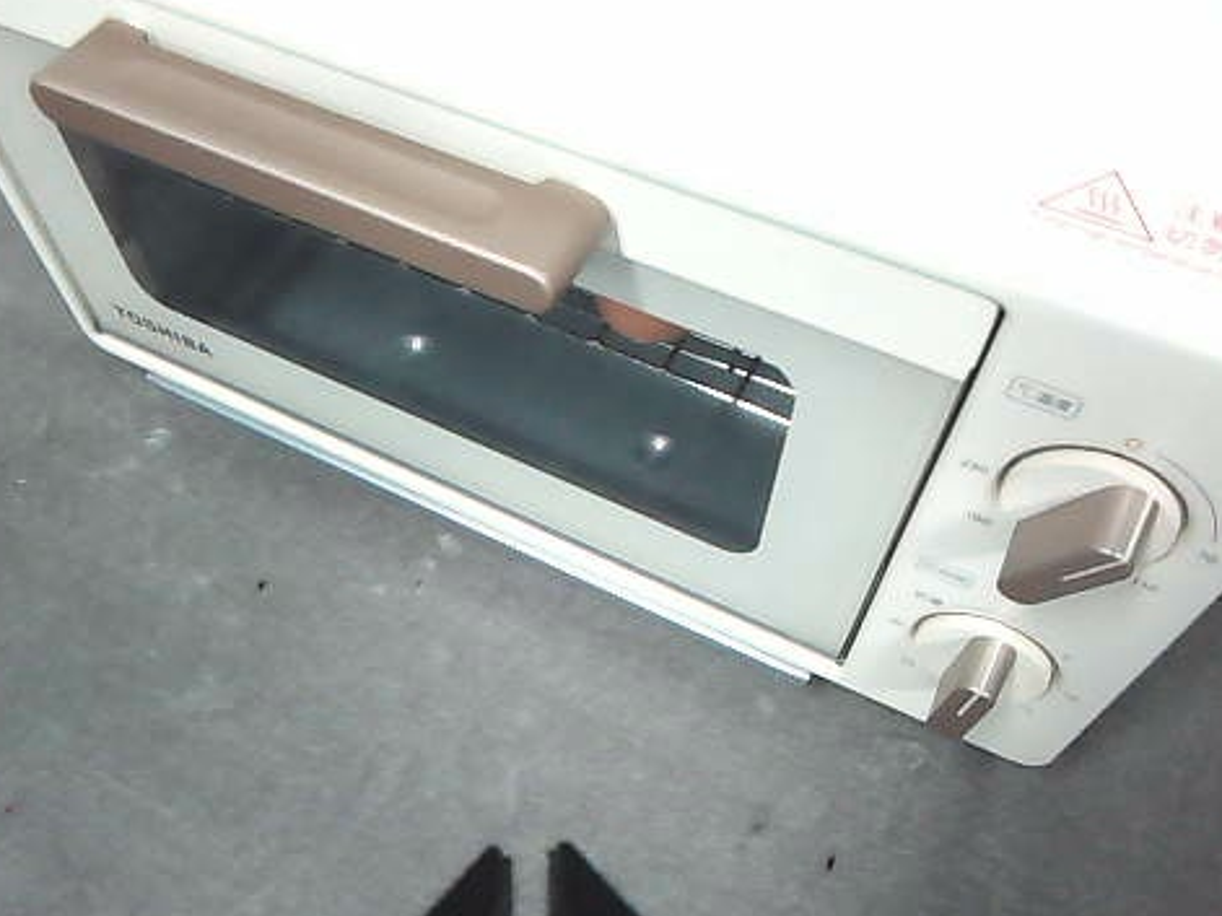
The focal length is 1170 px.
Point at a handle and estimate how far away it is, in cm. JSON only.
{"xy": [323, 169], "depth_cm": 25.3}
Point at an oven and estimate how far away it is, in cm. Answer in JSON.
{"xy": [766, 138], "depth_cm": 23.0}
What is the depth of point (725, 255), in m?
0.24
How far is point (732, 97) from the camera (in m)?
0.23
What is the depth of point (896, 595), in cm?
30.8
